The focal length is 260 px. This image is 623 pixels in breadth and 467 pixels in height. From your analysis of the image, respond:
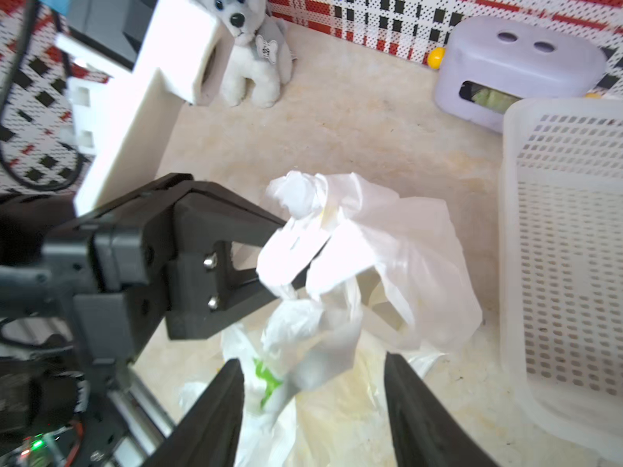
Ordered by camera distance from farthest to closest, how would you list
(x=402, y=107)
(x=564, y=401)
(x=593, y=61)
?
(x=402, y=107)
(x=593, y=61)
(x=564, y=401)

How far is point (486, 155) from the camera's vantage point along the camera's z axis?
43.3 cm

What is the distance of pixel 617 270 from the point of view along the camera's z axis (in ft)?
1.112

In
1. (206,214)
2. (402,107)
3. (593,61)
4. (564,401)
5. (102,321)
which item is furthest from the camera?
(402,107)

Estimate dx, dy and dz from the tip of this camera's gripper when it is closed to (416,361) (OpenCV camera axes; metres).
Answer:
(0.126, 0.095, 0.223)

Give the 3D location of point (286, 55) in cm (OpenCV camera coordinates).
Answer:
(-5.2, -34.5, 53.8)

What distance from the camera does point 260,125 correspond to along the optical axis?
0.532 m

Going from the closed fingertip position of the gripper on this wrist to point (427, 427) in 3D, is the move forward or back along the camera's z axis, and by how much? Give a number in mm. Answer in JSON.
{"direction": "back", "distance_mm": 31}

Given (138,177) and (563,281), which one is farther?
(563,281)

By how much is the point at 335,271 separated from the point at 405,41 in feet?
2.045

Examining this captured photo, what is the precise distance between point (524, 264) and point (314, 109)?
43.2 cm

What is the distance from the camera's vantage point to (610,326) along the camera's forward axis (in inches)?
12.52

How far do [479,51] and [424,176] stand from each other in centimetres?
17.6

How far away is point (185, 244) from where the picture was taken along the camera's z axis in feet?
0.377

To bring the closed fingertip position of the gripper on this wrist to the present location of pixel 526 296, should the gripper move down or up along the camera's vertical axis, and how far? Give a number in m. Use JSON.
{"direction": "down", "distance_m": 0.028}

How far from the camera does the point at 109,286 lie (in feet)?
0.294

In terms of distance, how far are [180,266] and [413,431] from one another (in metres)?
0.105

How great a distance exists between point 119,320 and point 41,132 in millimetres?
585

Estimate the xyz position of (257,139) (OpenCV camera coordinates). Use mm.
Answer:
(-108, -175, 518)

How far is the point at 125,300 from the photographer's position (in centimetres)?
9.0

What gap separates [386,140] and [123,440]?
575 mm

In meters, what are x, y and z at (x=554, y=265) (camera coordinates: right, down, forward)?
(0.327, 0.040, 0.352)

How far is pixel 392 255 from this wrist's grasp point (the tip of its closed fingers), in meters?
0.053

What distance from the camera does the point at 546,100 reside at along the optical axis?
332 millimetres

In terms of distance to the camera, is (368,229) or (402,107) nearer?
(368,229)

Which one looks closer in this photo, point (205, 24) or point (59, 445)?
point (205, 24)

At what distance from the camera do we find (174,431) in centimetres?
6.4
